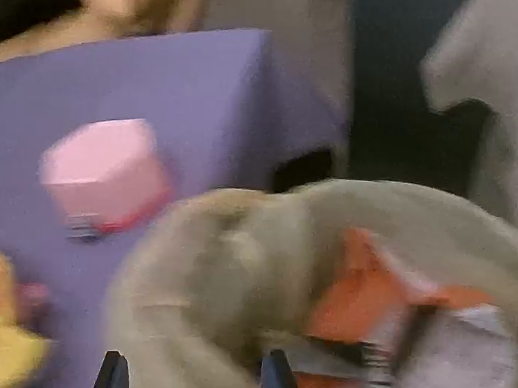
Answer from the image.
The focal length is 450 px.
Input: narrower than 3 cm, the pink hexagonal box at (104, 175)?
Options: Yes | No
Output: No
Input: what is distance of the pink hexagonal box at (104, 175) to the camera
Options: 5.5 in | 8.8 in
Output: 8.8 in
